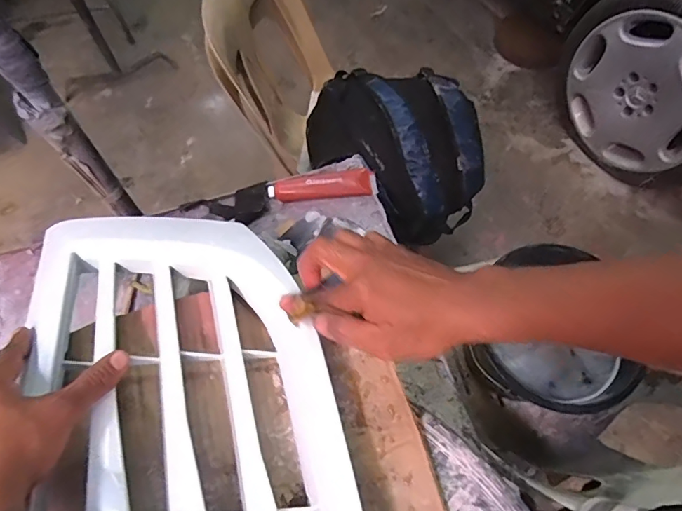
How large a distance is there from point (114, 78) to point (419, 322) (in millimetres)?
1761

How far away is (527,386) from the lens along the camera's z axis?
0.737m

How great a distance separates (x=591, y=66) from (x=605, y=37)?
100mm

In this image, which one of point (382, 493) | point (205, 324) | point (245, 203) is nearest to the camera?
point (382, 493)

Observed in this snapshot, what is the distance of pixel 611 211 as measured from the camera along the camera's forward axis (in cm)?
151.0

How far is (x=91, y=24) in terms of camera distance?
5.215 feet

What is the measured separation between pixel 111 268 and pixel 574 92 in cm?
160.8

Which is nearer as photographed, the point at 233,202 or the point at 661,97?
the point at 233,202

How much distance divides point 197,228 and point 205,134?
1433 mm

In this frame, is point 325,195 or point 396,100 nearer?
point 325,195

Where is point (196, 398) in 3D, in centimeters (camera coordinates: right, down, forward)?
(-12.7, 12.5, 40.3)

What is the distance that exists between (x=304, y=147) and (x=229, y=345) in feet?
2.560

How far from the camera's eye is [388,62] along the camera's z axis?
1.881 metres

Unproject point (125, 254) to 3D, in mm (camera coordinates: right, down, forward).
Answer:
(-214, -1, 459)

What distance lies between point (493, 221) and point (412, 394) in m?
1.000

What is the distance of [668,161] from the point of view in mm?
1377

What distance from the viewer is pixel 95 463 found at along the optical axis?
0.316m

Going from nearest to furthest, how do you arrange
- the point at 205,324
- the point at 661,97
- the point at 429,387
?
the point at 205,324 → the point at 429,387 → the point at 661,97

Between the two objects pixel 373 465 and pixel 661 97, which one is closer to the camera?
pixel 373 465

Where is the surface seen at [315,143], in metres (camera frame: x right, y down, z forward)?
(-0.059, -0.259, 1.062)

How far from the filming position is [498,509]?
37.2cm

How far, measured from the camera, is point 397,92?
101.0 cm

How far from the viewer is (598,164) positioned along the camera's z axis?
1.592 meters
